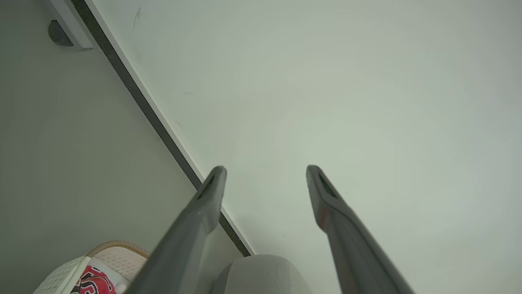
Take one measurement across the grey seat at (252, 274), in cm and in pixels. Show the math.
Actual size ≈ 29.9 cm
Edge pixels: (220, 274), (300, 274)
Apparent size = 300 - 220 = 80 px
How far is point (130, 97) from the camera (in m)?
0.688
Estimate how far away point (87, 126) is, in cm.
51.6
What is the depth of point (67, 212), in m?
0.414
